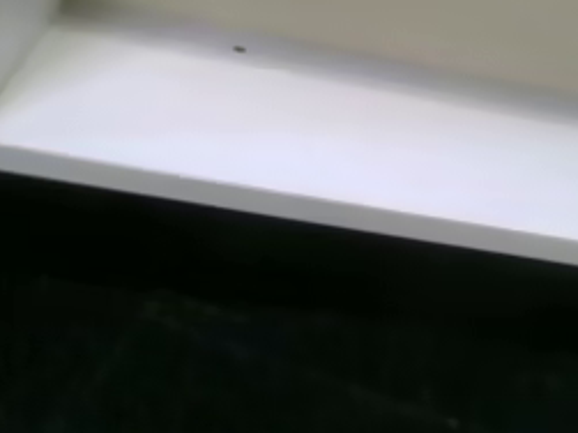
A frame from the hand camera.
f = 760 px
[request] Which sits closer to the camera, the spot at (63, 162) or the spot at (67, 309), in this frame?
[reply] The spot at (63, 162)
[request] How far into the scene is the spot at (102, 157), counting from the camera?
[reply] 302 mm
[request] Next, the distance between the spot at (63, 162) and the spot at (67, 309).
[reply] 90 mm
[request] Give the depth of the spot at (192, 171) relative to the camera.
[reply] 309 mm
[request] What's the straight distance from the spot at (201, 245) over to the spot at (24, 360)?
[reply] 127 mm
